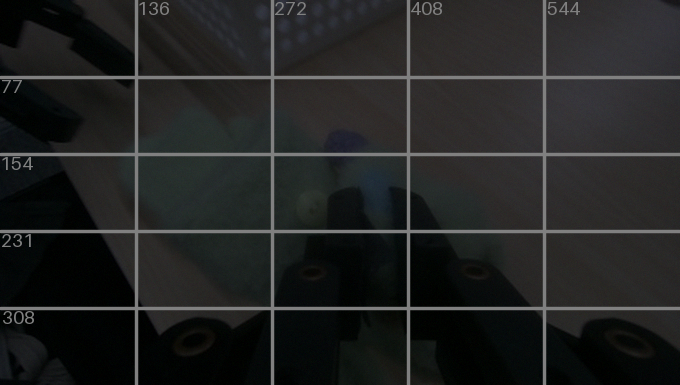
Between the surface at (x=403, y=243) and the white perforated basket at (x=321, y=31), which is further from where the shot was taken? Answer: The white perforated basket at (x=321, y=31) is the more distant one.
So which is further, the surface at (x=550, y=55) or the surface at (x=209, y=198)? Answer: The surface at (x=550, y=55) is further away.
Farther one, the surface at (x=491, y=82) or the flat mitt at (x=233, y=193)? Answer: The surface at (x=491, y=82), by depth.
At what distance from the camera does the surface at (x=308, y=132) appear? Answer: Estimated at 0.239 m.
